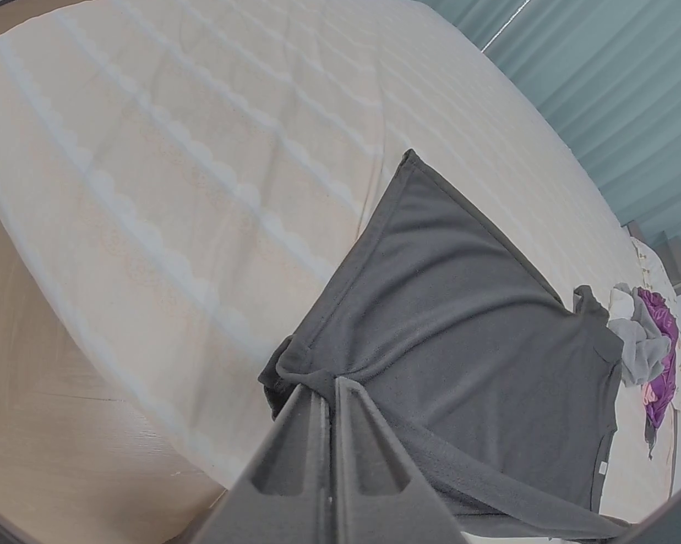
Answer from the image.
Q: Say the depth of the spot at (320, 240). (in centimetres)
A: About 23.4 cm.
Q: From the camera, how far is the spot at (528, 71)? (in centimetres)
A: About 104.9 cm.
Q: what depth is the spot at (352, 170) at
(in centimetres)
A: About 27.8 cm.
Q: Compute the depth of the spot at (230, 461) in camera coordinates. (in centimetres)
A: About 16.2 cm.
Q: Please determine whether the spot at (534, 160) is closer to the camera than the spot at (524, 122). Answer yes or no.
A: Yes.
Q: Tell me how far into the scene the spot at (236, 264) sits, measured from the camera. (in centimetres)
A: About 19.4 cm.
